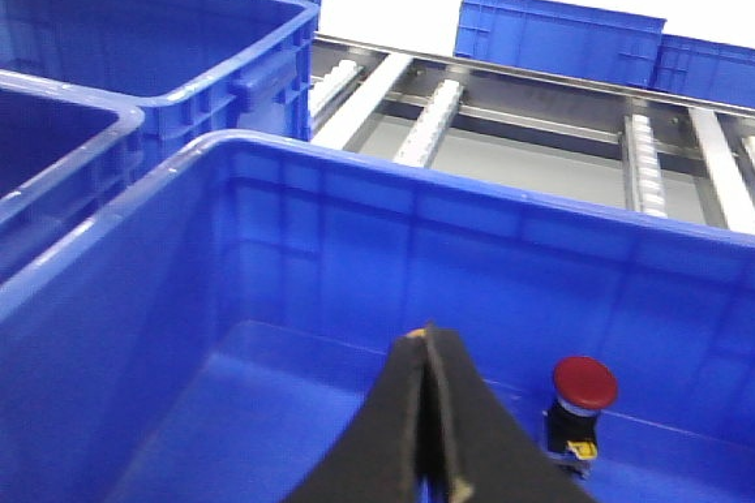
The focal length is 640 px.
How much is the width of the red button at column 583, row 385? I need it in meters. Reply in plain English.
The red button at column 583, row 385 measures 0.037 m across.
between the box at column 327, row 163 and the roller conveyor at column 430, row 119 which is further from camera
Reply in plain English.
Of the box at column 327, row 163 and the roller conveyor at column 430, row 119, the one with the larger depth is the roller conveyor.
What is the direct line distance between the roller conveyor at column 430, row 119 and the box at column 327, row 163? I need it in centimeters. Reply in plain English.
The estimated distance from the box at column 327, row 163 to the roller conveyor at column 430, row 119 is 45.8 cm.
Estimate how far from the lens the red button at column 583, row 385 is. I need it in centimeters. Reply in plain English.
Seen from the camera, the red button at column 583, row 385 lies at a depth of 37.1 cm.
